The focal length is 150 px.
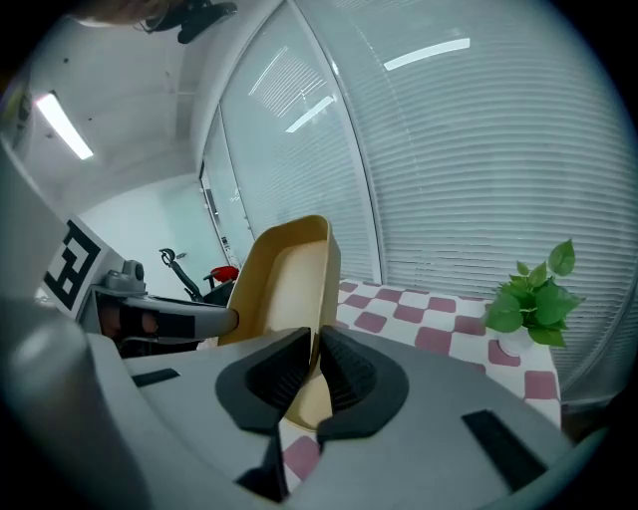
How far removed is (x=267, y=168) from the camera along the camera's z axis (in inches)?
31.09

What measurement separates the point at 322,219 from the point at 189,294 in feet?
5.942

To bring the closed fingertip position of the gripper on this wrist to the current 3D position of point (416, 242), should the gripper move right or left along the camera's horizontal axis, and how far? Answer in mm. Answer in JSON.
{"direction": "right", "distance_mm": 320}

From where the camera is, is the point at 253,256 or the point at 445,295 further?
the point at 445,295

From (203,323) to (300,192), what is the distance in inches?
27.13

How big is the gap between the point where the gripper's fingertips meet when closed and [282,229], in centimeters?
12.4

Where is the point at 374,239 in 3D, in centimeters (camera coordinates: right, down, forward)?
(19.2, -4.3, 50.9)

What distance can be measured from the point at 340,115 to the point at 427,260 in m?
0.568

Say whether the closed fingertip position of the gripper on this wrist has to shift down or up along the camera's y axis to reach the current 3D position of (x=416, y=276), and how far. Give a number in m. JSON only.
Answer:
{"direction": "down", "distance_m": 0.033}

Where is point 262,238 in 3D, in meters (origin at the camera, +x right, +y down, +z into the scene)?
(-0.073, -0.017, 0.185)

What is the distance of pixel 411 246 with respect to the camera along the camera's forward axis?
1.494ft

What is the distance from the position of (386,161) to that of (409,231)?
0.233 m

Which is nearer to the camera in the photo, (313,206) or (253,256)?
(253,256)

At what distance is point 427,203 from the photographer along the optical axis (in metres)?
0.376

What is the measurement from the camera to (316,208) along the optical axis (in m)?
0.670

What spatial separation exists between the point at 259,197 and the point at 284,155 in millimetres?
387

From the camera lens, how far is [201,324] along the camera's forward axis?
100mm

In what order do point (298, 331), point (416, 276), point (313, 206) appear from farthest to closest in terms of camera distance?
point (313, 206), point (416, 276), point (298, 331)

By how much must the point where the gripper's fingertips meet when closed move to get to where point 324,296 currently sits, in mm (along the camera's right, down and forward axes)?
(11, -18, 8)

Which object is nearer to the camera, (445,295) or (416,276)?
(445,295)

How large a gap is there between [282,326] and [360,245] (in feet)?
1.639

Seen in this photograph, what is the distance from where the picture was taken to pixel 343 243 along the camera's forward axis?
0.642m

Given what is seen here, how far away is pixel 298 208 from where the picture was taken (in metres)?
0.746

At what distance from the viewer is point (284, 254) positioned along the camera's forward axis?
0.643 feet

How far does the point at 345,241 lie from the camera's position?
632 millimetres

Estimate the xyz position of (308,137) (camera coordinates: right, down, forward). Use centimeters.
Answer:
(-4.7, -47.8, 54.2)

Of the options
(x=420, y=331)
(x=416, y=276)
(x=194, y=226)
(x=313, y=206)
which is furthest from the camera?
(x=194, y=226)
